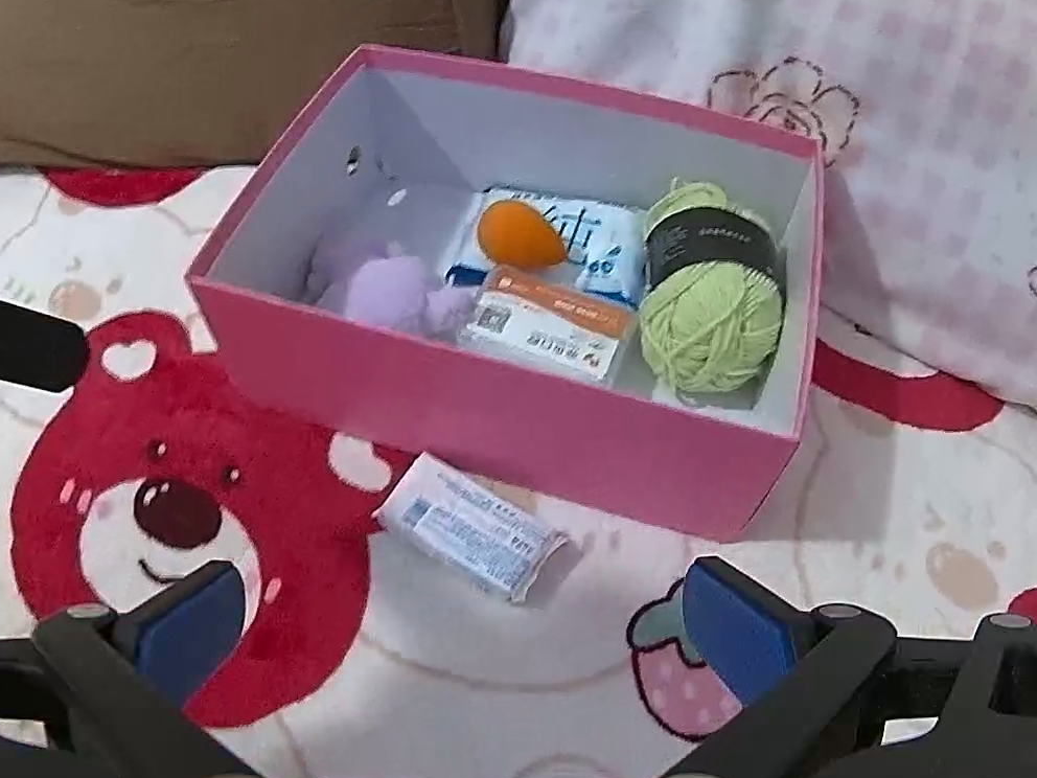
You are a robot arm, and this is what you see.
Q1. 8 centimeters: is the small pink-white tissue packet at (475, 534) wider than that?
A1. No.

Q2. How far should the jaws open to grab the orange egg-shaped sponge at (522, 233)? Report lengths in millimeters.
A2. 49

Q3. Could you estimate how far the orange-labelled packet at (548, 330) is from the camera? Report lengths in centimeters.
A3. 41.5

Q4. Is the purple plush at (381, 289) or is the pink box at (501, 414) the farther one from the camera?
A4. purple plush

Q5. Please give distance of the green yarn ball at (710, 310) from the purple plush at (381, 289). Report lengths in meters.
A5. 0.176

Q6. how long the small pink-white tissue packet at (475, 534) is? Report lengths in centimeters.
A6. 8.2

